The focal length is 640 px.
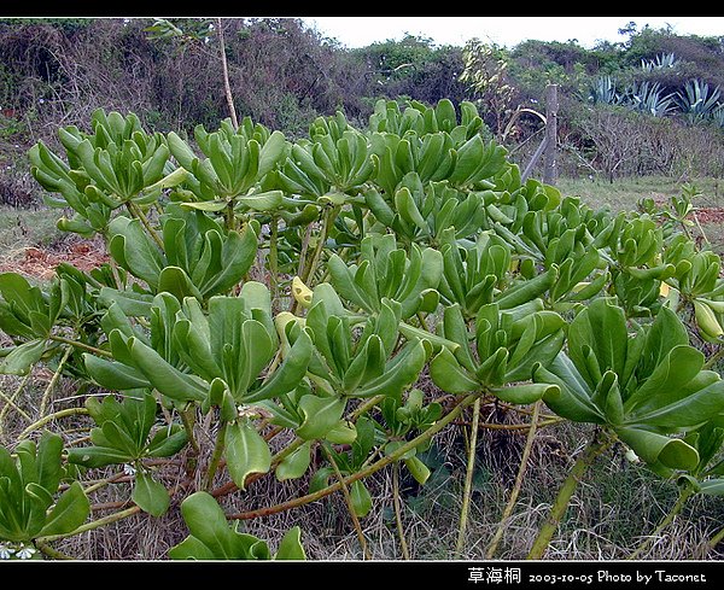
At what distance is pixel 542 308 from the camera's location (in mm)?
1213

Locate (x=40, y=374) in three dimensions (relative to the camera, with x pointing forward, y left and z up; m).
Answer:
(2.68, 1.35, -0.34)

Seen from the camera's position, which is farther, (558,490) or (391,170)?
(558,490)

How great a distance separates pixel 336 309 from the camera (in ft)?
3.53

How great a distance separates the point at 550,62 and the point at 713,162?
5.09 meters

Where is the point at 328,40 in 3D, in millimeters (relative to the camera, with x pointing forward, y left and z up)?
(11938, 622, 4773)

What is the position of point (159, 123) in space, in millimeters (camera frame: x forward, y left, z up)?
(9938, 3154, 2674)

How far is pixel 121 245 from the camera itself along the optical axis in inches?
48.9

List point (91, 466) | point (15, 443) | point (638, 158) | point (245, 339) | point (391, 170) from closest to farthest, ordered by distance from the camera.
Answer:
point (245, 339) < point (91, 466) < point (391, 170) < point (15, 443) < point (638, 158)

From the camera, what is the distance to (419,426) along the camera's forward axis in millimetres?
1545

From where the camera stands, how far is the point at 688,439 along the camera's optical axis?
1.12 metres

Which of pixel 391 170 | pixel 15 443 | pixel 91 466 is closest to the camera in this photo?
pixel 91 466

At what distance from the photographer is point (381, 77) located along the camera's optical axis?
13.0m

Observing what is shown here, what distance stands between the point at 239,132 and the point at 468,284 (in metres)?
0.82

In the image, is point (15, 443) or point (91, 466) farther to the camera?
point (15, 443)

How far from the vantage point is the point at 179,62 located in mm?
10367

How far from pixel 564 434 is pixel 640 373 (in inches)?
59.1

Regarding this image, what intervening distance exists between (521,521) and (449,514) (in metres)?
0.23

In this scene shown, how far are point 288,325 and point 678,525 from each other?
164cm

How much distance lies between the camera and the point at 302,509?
6.93ft

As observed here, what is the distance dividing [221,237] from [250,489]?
1.17 meters

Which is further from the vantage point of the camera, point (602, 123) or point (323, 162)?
point (602, 123)

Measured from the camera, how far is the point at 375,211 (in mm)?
1550
